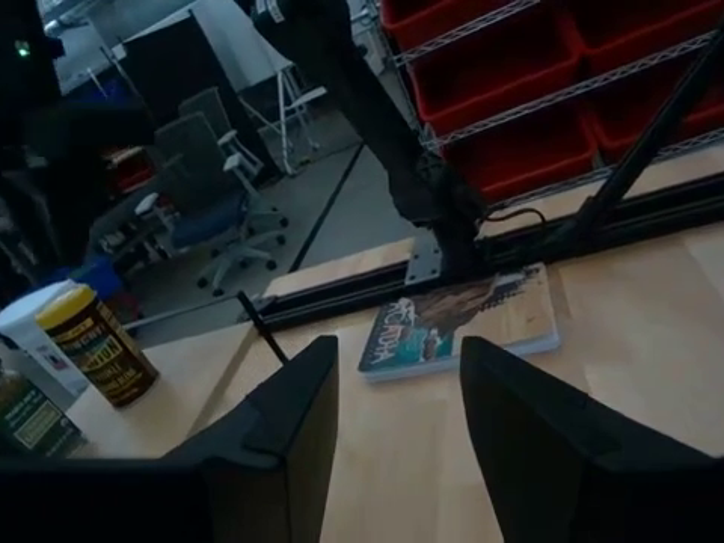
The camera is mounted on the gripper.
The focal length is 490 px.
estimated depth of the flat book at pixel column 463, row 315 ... 559 mm
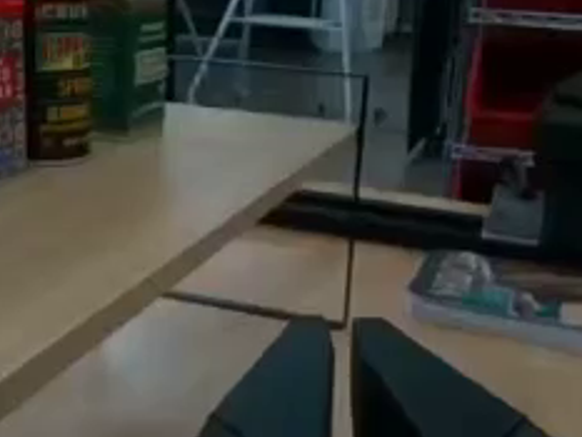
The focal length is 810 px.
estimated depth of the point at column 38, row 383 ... 215 mm
